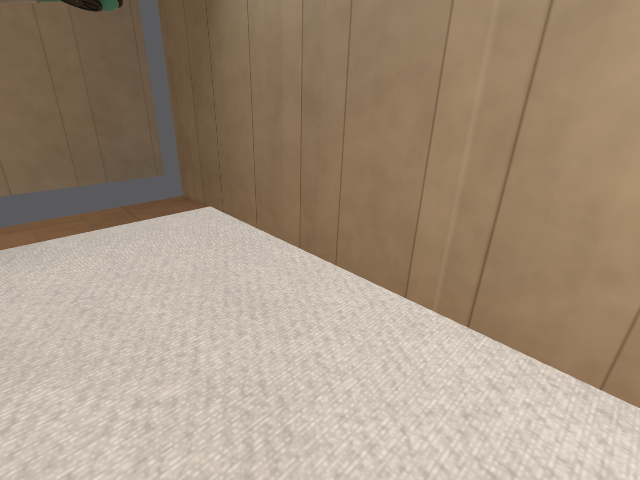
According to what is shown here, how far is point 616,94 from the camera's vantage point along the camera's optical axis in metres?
1.095

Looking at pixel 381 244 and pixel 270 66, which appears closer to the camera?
pixel 381 244

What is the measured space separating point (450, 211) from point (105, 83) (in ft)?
13.584

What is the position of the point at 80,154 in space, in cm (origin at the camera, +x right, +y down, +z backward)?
(-276.1, -98.6, -385.6)

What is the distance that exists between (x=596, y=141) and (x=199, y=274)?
54.92 inches

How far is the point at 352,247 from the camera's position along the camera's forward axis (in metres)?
2.111

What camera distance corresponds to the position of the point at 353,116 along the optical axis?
184.7 centimetres

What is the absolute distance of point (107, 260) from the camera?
16.54 inches

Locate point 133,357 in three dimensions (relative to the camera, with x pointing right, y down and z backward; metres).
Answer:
(-0.151, 0.095, -0.270)

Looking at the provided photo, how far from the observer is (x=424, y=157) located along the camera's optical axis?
1.618 meters

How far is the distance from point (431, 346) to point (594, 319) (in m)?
1.414

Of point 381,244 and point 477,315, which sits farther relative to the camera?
point 381,244

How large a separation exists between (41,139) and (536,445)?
4.738 meters

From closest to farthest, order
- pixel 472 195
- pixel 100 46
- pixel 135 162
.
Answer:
pixel 472 195, pixel 100 46, pixel 135 162

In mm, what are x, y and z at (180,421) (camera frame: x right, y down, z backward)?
(-91, 119, -219)

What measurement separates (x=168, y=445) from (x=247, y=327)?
117mm

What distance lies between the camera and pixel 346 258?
2174 millimetres

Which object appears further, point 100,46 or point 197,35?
point 100,46

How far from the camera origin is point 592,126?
115.8cm

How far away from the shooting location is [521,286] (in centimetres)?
145.9

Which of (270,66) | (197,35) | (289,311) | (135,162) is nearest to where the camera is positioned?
(289,311)

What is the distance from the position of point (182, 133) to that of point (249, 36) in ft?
4.707

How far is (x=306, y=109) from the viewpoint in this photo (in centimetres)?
208.1
